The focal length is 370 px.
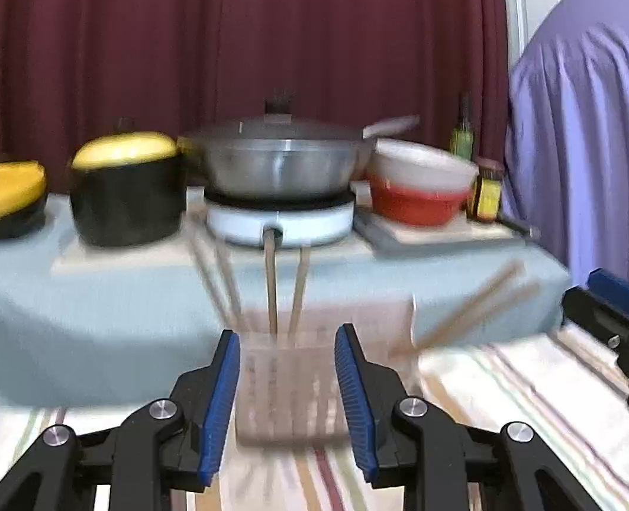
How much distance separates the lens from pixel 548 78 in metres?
0.704

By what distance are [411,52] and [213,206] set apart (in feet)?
2.489

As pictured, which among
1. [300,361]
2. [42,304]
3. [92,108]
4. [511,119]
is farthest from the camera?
[511,119]

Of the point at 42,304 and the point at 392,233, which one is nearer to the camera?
the point at 42,304

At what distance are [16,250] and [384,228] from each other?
0.644 meters

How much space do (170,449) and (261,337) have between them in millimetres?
226

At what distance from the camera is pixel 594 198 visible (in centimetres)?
62.3

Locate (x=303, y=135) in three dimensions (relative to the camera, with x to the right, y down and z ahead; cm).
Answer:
(-1.4, -17.1, 49.5)

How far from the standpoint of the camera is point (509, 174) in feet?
2.949

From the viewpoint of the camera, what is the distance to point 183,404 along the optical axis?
0.263ft

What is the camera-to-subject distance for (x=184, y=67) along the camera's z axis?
79.9cm

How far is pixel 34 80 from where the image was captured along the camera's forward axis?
2.092 feet

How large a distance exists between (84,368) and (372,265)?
458 mm

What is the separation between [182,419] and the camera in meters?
0.074

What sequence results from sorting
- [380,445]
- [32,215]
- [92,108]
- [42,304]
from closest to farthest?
[380,445]
[42,304]
[32,215]
[92,108]

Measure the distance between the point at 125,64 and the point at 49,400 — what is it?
2.580ft

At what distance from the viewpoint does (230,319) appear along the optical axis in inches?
11.27

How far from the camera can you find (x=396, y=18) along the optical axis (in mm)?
847

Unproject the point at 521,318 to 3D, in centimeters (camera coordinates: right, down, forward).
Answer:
(38.9, 11.8, 59.4)

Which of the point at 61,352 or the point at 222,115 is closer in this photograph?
the point at 61,352

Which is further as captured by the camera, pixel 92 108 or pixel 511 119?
pixel 511 119

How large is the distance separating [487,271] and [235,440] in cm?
48.5

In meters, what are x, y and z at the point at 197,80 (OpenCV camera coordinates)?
(-0.298, -0.457, 0.829)
